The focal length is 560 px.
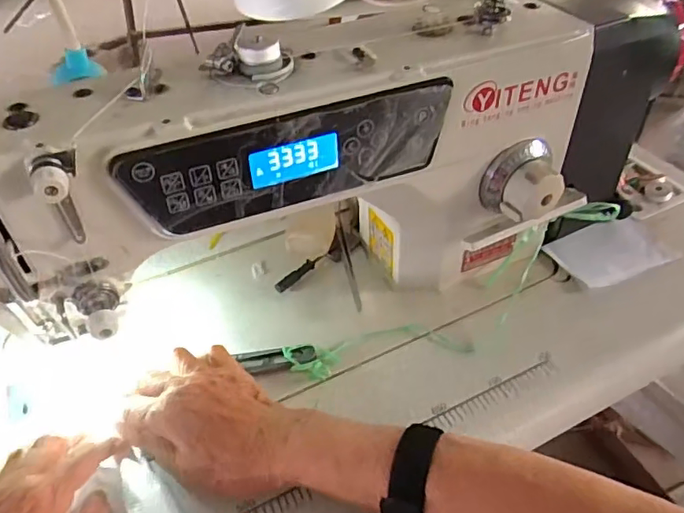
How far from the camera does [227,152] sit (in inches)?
12.41

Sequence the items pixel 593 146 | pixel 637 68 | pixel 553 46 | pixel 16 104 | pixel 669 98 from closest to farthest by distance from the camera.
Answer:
pixel 16 104, pixel 553 46, pixel 637 68, pixel 593 146, pixel 669 98

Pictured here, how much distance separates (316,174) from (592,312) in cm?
26.1

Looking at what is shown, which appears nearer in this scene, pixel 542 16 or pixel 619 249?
pixel 542 16

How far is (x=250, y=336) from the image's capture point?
1.522 feet

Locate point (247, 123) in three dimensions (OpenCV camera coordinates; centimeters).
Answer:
(-5.3, -7.4, 31.2)

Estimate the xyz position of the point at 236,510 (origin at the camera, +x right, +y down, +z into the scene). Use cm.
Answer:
(-6.8, 16.4, 36.2)

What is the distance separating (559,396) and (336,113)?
10.42 inches

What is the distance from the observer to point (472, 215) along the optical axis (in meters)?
0.43

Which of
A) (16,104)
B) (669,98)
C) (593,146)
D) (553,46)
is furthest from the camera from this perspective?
(669,98)

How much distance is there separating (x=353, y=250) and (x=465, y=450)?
0.816 feet

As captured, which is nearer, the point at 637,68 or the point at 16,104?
the point at 16,104

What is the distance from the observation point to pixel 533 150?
43.0cm

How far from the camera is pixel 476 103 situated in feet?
1.23

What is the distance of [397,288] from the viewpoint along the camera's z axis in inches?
19.52

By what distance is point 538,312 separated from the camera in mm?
451

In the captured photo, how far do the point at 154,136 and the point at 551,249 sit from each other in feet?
1.19

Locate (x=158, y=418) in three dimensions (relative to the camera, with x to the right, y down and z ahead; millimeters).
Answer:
(-118, 104, 361)

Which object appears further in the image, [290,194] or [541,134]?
[541,134]

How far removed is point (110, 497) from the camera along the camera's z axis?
1.175ft

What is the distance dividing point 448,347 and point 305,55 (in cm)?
24.5

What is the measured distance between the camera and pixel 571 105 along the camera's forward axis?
40.8cm

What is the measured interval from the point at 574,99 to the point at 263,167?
0.23 metres
